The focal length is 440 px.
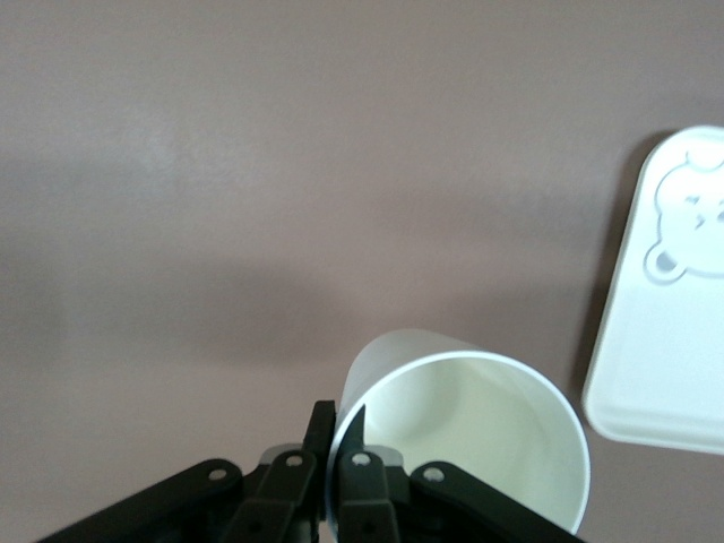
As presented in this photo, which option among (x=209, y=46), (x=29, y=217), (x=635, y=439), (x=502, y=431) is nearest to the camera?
(x=502, y=431)

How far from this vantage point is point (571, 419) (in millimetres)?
135

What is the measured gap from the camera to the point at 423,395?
202mm

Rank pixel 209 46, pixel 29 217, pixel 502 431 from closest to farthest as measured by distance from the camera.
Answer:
pixel 502 431, pixel 209 46, pixel 29 217

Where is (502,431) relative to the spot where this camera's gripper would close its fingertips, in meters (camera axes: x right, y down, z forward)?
(0.065, 0.000, 0.011)

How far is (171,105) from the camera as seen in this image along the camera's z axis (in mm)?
284

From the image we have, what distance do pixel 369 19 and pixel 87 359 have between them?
30.8 centimetres

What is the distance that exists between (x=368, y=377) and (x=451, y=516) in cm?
5.6

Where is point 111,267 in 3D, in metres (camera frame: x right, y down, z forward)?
(-0.179, -0.006, 0.306)

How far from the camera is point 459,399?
0.197m

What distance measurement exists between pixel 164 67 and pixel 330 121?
0.367 feet

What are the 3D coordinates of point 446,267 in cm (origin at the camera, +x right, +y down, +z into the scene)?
(5.6, -0.6, 30.6)

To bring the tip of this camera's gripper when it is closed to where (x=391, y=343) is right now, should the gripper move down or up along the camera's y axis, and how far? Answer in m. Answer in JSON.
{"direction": "up", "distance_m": 0.032}

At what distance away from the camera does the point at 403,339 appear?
201 mm

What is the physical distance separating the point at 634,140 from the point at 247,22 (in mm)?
262

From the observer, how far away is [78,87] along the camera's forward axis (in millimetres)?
282

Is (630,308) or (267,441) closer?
(630,308)

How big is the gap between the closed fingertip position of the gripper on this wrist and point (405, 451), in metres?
0.050

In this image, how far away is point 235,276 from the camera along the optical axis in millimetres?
307

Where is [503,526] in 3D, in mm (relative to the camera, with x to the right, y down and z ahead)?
(29, 53, 91)

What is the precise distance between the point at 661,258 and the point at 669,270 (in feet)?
0.036

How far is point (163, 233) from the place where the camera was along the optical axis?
301mm

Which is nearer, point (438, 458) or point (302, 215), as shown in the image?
point (438, 458)

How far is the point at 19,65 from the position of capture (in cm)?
28.0

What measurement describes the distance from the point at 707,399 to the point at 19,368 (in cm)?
51.0

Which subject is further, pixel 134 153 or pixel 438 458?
pixel 134 153

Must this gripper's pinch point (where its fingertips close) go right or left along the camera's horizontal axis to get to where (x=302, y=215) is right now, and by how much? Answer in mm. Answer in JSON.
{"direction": "left", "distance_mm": 32}
